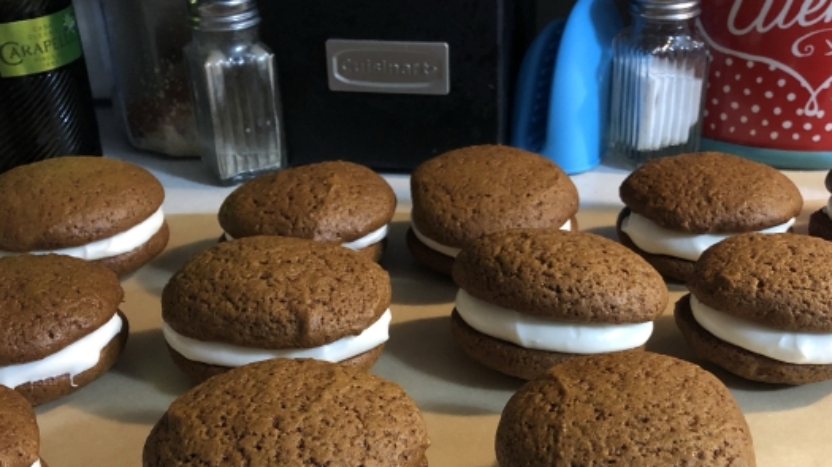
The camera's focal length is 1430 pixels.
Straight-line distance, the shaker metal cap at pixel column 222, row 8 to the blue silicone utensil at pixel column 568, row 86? About 154 mm.
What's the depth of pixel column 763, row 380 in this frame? I'd say 516 mm.
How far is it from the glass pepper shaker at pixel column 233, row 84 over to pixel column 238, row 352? Estimated: 177 mm.
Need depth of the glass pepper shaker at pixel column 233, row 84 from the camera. Depth: 626 mm.
